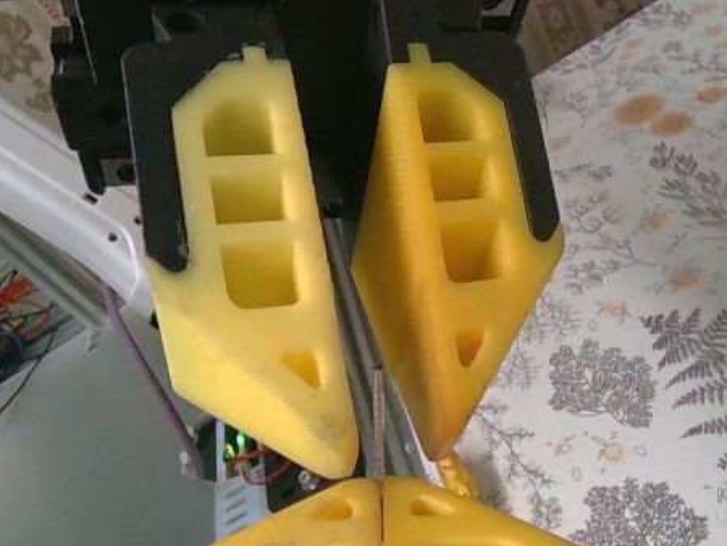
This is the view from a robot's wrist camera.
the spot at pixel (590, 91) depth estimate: 22.4 inches
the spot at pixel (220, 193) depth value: 3.8 inches
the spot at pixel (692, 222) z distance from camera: 16.1 inches
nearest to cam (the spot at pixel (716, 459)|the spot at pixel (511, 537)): The spot at pixel (511, 537)
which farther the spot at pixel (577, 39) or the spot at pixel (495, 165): The spot at pixel (577, 39)
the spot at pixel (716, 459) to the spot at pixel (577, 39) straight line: 21.5 inches
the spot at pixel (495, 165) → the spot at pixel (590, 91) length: 20.3 inches
